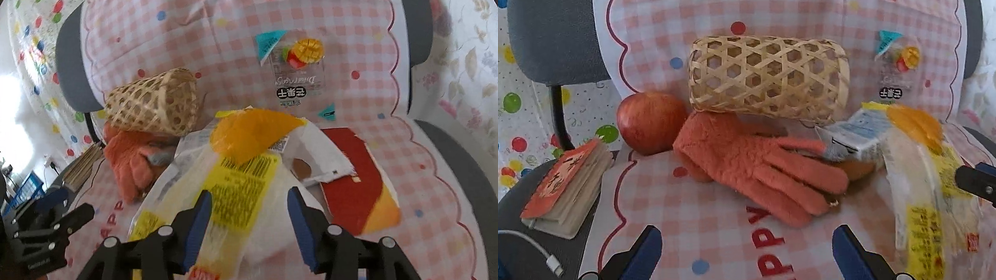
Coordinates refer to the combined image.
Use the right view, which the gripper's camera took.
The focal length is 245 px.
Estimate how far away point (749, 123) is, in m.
0.238
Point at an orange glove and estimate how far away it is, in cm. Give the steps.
Pixel: (755, 167)
Edges: (684, 124), (823, 193)
Apparent size = √((823 - 684)² + (193 - 124)²) = 155 px
True size ≈ 12.7 cm
Depth = focal length · true size / apparent size = 245 · 12.7 / 155 = 20.1 cm
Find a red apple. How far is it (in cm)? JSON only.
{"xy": [651, 122], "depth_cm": 23.3}
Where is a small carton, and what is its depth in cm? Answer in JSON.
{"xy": [856, 142], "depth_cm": 20.5}
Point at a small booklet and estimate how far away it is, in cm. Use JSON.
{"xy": [565, 187], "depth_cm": 16.7}
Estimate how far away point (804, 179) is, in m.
0.178
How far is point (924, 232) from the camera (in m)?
0.126
